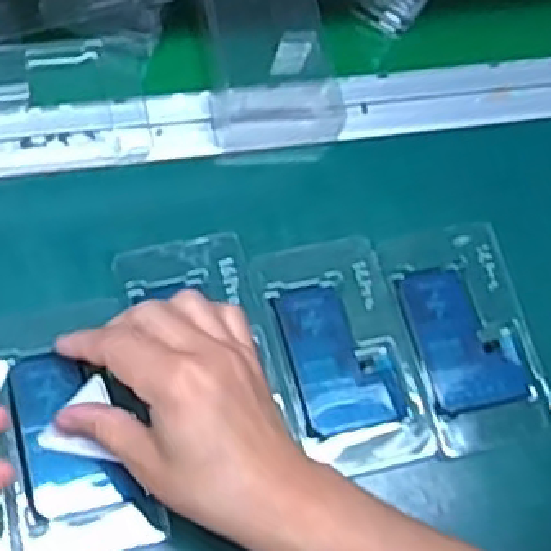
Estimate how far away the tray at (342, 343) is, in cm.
51.1
